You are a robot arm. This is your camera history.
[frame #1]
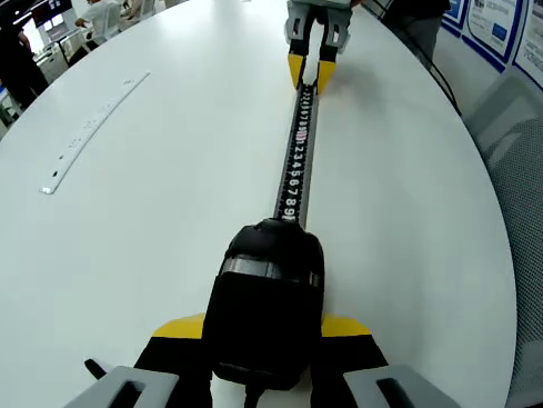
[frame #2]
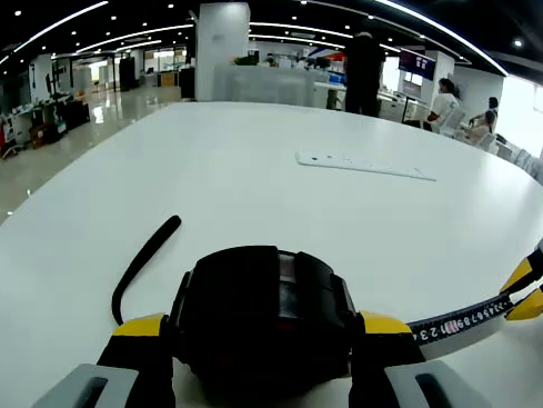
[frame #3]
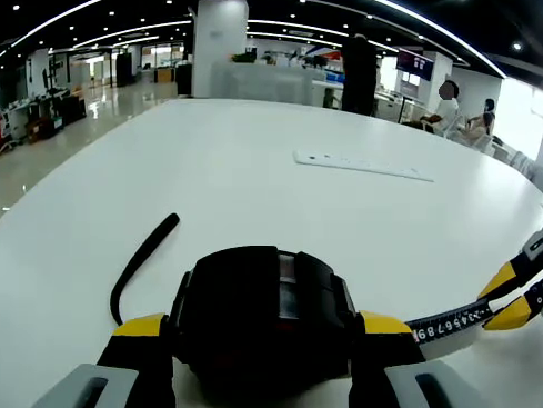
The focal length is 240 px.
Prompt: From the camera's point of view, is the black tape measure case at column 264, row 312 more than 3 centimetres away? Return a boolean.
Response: true

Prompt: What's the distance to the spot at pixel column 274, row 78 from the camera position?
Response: around 91.0 centimetres

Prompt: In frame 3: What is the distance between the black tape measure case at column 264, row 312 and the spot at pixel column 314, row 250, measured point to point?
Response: around 15.3 centimetres

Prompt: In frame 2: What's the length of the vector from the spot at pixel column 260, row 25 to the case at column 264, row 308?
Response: around 675.4 centimetres

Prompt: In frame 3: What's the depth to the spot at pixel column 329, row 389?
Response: around 11.0 centimetres

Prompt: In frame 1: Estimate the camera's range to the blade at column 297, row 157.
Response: around 22.1 centimetres

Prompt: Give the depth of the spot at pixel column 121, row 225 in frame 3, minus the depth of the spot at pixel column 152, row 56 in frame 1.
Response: -22.1 centimetres

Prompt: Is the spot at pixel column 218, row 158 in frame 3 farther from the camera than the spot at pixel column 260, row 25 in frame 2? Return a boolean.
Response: false

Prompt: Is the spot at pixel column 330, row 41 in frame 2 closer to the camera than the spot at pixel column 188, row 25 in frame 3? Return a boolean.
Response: false

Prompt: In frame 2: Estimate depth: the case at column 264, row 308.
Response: around 7.0 centimetres

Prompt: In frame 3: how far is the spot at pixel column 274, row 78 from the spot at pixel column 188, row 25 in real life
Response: around 580.7 centimetres

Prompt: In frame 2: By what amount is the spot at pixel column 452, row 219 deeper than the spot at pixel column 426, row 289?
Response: around 10.2 centimetres

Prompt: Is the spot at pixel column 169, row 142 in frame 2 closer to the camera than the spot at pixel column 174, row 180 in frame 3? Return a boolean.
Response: false

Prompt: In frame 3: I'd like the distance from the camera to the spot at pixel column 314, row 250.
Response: around 21.7 centimetres

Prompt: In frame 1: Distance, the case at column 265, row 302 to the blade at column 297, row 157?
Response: around 16.6 centimetres

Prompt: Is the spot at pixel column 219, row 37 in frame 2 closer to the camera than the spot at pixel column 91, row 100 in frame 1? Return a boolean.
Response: false

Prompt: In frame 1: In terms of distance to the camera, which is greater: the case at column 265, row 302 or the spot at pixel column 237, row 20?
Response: the spot at pixel column 237, row 20

